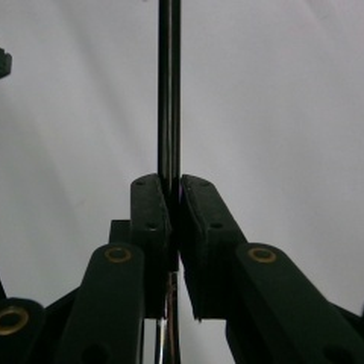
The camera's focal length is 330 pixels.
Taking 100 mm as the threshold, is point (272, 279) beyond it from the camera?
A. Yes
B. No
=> B
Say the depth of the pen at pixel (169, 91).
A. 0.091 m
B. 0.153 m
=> A
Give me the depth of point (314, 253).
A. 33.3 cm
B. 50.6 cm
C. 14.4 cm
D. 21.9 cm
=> D
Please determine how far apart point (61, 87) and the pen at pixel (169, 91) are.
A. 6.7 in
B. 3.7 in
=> A
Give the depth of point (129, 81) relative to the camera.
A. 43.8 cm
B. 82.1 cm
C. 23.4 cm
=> C
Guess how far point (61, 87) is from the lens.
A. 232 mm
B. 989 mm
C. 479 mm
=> A
